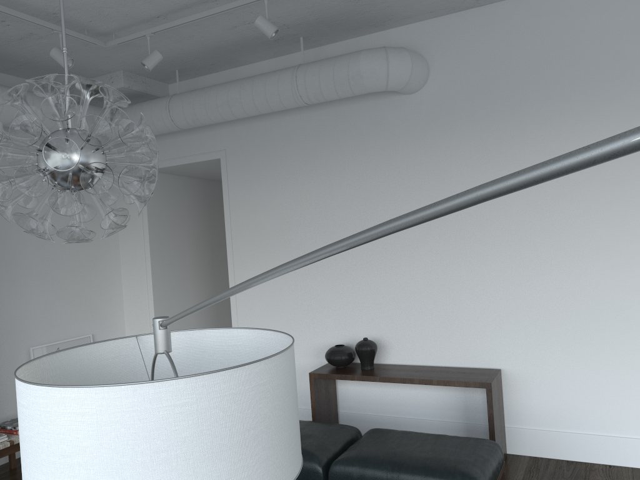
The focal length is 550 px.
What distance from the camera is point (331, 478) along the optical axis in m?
2.96

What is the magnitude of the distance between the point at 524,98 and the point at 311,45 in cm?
175

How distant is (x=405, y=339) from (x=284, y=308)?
111cm

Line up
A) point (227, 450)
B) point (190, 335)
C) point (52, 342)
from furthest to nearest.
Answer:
1. point (52, 342)
2. point (190, 335)
3. point (227, 450)

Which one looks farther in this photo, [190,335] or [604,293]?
[604,293]

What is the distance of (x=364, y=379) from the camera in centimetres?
403

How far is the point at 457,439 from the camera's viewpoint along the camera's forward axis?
121 inches

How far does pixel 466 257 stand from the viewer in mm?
4091

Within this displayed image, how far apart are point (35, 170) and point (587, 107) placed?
3413 millimetres

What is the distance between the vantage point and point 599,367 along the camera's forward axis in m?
3.71

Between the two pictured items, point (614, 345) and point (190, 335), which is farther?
point (614, 345)

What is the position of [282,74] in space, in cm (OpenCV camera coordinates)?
(-29, -128, 428)

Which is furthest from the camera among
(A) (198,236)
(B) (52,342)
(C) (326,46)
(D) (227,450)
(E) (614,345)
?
(A) (198,236)

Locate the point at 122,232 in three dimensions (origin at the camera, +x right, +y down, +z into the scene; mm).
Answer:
(-2028, -74, 5683)

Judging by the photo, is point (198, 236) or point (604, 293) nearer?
point (604, 293)

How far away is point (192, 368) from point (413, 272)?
330 centimetres

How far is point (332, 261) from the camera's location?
4.59 m

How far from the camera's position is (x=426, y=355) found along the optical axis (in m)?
4.25

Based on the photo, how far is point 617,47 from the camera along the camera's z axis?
11.8ft

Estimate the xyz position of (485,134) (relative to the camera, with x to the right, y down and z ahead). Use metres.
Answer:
(1.19, -0.76, 4.00)

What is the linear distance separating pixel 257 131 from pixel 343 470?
9.85 ft

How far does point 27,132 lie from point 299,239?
10.5 ft

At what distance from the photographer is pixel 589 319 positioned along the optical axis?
3.73 meters
